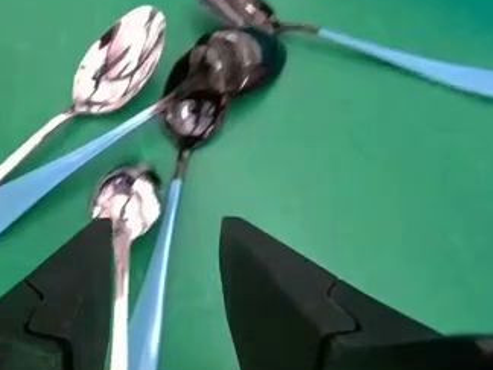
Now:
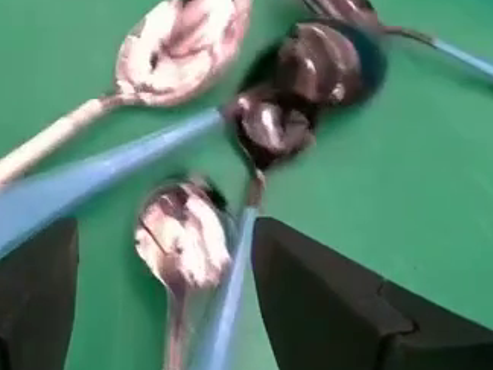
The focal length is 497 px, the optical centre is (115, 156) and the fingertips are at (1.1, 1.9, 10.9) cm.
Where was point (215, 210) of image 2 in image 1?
[152, 186]
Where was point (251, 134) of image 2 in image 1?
[173, 126]
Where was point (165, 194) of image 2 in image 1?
[116, 179]
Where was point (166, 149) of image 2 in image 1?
[114, 145]
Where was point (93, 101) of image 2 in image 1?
[58, 115]
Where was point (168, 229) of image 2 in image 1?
[117, 203]
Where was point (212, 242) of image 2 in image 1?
[148, 210]
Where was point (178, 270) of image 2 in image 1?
[123, 230]
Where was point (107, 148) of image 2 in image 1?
[71, 150]
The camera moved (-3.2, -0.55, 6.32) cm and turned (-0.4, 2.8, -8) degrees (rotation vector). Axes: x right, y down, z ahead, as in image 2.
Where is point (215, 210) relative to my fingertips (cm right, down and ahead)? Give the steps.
In image 1: (152, 186)
Lens distortion: small
Corrected for the turn = (152, 186) rotated by (0.4, -2.8, 8) degrees = (123, 186)
Disparity in x = 123 - 215 = -92 px
Pixels from centre = 123 - 115 = 8 px
Depth = (focal length · move right - pixels from centre · move ahead) / disparity = (497 · (-3.2) - 8 · 6.32) / (-92) = (-1590.4 - 50.56) / (-92) = -1640.96 / (-92) = 17.8 cm
Right of the camera = (x - centre x) · depth / focal length = (215 - 115) · 17.8 / 497 = 3.6 cm
Down from the camera = (y - centre y) · depth / focal length = (210 - 156) · 17.8 / 497 = 1.9 cm
Offset = (right, down, depth) - fingertips = (3.6, 1.9, 17.8) - (1.1, 1.9, 10.9) = (2.5, 0.0, 6.9) cm
Would closing now pinch that exact spot? no
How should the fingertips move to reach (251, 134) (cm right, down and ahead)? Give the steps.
In image 1: (173, 126)
Lens distortion: small
Corrected for the turn = (173, 126) rotated by (0.4, -2.8, 8) degrees = (152, 129)
Disparity in x = 152 - 251 = -99 px
Pixels from centre = 152 - 115 = 37 px
Depth = (focal length · move right - pixels from centre · move ahead) / disparity = (497 · (-3.2) - 37 · 6.32) / (-99) = (-1590.4 - 233.84) / (-99) = -1824.24 / (-99) = 18.4 cm
Right of the camera = (x - centre x) · depth / focal length = (251 - 115) · 18.4 / 497 = 5.0 cm
Down from the camera = (y - centre y) · depth / focal length = (134 - 156) · 18.4 / 497 = -0.8 cm
Offset = (right, down, depth) - fingertips = (5.0, -0.8, 18.4) - (1.1, 1.9, 10.9) = (3.9, -2.7, 7.5) cm
Would closing now pinch that exact spot? no
